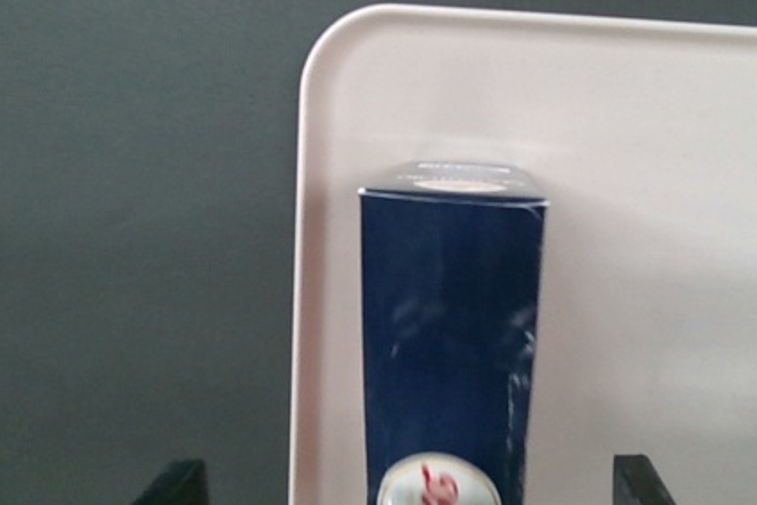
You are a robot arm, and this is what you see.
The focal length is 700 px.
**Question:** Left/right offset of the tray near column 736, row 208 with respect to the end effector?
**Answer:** right: 13.3 centimeters

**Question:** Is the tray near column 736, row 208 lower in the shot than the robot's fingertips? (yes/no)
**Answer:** no

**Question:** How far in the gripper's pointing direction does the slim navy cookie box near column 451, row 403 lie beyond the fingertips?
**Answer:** ~6.4 centimeters

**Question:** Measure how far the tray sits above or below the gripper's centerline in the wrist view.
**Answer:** up: 4.1 centimeters

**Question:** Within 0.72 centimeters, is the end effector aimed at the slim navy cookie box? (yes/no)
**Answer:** no

